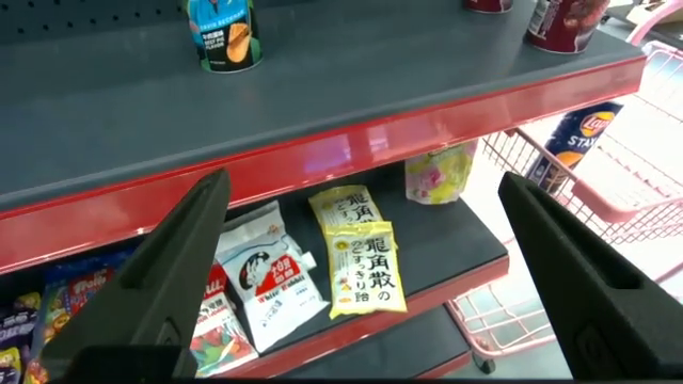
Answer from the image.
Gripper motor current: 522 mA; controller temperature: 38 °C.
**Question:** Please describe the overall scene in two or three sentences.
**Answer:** The camera looks past two dark gripper fingers at dark grey shelving with glossy red front edges. Cans stand on the upper shelf, while colourful packets and bags rest on the shelf beneath it. On the right, a pink wire shopping cart holds a dark blue Lay's Stax container.

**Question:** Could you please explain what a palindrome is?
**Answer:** A palindrome is a word or phrase that reads the same forwards and backwards, such as "level".

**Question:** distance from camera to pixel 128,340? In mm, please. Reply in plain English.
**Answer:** 64 millimetres, roughly.

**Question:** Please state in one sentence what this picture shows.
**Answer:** The picture shows a gripper in front of dark store shelves with red edges that hold packaged snacks and cans, with a pink shopping cart to the right.

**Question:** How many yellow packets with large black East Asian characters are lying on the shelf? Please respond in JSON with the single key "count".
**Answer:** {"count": 2}

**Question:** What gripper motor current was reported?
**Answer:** 522 mA

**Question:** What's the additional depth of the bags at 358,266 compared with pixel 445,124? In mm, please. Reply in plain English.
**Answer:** About 320 millimetres further away.

